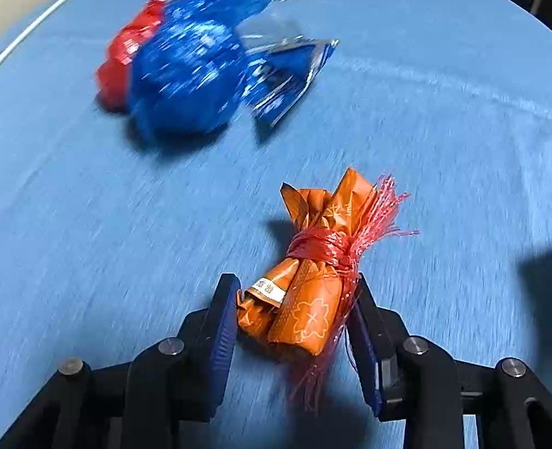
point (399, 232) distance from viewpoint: 16.5 cm
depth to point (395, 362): 7.2 cm
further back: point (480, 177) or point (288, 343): point (480, 177)
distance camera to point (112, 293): 15.0 cm
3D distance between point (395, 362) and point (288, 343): 3.6 cm
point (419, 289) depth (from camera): 15.0 cm
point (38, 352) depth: 13.2 cm
